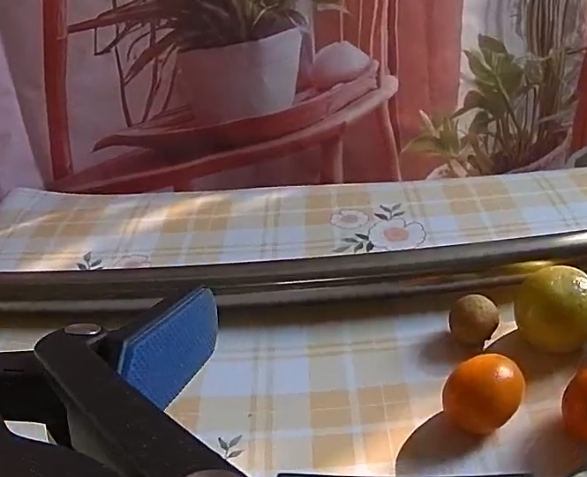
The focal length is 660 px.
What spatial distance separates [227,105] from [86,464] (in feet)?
2.016

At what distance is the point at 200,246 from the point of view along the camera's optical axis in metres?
0.457

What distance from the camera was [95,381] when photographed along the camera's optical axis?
0.297ft

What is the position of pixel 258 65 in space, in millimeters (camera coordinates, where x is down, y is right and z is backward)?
(-175, -38, -659)

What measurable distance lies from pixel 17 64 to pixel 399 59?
0.456 metres

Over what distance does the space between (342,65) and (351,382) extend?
469mm

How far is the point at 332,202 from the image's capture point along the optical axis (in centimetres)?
49.5

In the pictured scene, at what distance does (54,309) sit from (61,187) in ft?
0.829

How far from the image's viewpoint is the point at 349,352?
35.7 cm

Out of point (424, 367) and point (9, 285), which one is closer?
point (424, 367)

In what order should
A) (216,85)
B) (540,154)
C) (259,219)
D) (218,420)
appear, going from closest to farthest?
(218,420) < (259,219) < (216,85) < (540,154)

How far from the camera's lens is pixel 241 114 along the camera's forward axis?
2.214 ft

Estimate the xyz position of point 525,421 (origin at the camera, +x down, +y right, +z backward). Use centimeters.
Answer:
(9.2, 10.9, -30.0)

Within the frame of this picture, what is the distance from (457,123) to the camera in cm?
89.3

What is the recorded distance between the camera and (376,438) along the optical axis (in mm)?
305

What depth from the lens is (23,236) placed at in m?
0.486

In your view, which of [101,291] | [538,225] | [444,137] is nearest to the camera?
[101,291]

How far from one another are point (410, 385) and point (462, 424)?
44 millimetres

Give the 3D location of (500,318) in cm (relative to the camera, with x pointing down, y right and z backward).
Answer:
(4.8, 11.7, -36.4)

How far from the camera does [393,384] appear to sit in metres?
0.333

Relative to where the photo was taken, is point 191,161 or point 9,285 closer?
point 9,285

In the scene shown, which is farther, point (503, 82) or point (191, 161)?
point (503, 82)

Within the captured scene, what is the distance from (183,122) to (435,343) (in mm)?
389
